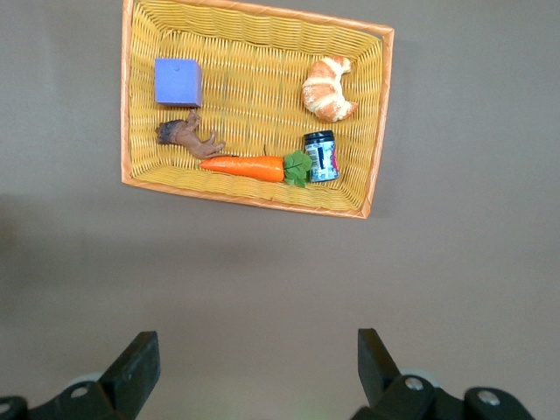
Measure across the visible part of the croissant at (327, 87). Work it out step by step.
Actual span: about 9.8 cm
Opposite edges: (323, 58), (333, 122)
Span in the image = sqrt((333 - 323)^2 + (122 - 58)^2) = 65 px
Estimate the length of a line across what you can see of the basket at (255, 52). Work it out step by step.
Actual span: about 39.6 cm
Opposite edges: (122, 86), (384, 123)
Span in the image = sqrt((384 - 122)^2 + (123 - 86)^2) = 265 px
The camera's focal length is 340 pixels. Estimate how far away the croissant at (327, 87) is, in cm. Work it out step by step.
Distance from the camera = focal length * actual span / span in the image = 340 * 9.8 / 65 = 51.3 cm
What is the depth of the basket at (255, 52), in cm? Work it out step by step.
Distance from the camera = focal length * actual span / span in the image = 340 * 39.6 / 265 = 50.8 cm
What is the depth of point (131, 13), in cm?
47.8
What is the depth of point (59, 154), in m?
0.580
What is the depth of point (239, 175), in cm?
57.5
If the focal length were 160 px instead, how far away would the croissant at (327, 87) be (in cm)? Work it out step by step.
Distance from the camera = focal length * actual span / span in the image = 160 * 9.8 / 65 = 24.1 cm
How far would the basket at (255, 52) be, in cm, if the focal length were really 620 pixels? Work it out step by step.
Distance from the camera = focal length * actual span / span in the image = 620 * 39.6 / 265 = 92.6 cm
